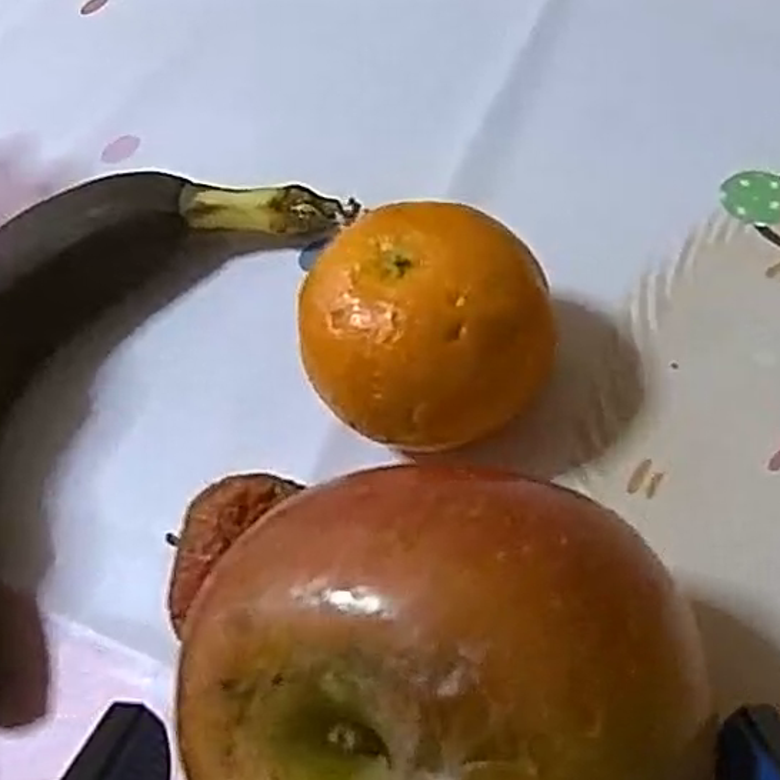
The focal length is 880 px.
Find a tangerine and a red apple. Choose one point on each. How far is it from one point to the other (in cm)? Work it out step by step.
Tangerine: pixel (426, 332), depth ≈ 13.9 cm
Red apple: pixel (442, 680), depth ≈ 8.6 cm
Gap across the image ≈ 4.4 cm
Depth gap = 13.9 − 8.6 = 5.3 cm
Total distance = √(gap across the image² + depth gap²) = √(4.4² + 5.3²) = 6.9 cm
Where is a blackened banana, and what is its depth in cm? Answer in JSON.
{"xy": [93, 242], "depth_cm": 18.6}
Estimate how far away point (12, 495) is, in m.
0.182
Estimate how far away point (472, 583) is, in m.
0.089
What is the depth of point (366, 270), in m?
0.144
